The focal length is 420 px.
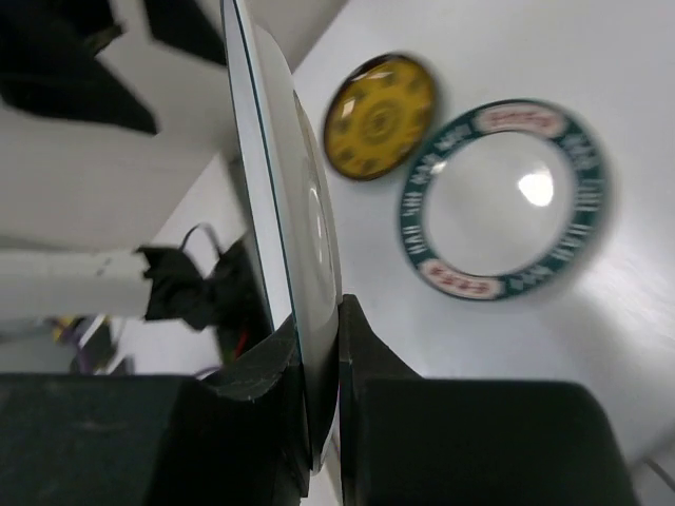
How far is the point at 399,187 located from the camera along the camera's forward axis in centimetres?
43.9

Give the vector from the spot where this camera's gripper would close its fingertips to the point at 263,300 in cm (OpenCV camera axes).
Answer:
(-10.4, 4.8, 39.3)

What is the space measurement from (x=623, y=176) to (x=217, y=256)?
1.703 feet

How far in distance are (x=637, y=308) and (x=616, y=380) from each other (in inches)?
1.99

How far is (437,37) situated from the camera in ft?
1.491

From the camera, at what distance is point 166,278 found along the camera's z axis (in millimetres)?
443

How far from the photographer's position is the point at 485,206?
0.360 metres

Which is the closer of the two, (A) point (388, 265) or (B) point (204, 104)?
(A) point (388, 265)

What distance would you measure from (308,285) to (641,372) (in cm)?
27.1

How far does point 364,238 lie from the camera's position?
0.454 meters

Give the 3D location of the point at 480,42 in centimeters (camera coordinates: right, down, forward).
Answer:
(13.5, -20.9, 41.4)

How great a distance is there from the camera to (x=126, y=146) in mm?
634

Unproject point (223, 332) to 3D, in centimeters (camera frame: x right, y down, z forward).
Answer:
(-16.2, 10.8, 54.2)

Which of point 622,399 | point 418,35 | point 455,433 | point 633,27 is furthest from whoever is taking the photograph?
point 418,35

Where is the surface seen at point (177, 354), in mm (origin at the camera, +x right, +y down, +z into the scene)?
(-263, 163, 641)

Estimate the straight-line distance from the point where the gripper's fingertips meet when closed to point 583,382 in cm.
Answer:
23.3

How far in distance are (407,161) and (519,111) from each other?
11.9 centimetres

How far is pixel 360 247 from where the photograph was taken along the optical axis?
456mm

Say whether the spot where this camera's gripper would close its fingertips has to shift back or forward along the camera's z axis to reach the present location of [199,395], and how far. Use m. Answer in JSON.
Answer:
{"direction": "back", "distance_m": 0.114}

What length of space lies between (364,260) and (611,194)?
0.768 ft

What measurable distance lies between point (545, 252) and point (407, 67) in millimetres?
257

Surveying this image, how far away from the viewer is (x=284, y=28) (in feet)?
1.962

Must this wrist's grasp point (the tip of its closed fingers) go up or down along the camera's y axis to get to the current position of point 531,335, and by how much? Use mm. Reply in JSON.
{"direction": "down", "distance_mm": 47}

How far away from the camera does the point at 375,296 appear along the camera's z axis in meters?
0.425

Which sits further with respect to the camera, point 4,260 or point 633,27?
point 4,260

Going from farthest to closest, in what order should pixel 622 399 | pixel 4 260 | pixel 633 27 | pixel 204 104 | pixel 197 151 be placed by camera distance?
pixel 197 151 > pixel 204 104 > pixel 4 260 > pixel 633 27 > pixel 622 399

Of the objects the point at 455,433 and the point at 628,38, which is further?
the point at 628,38
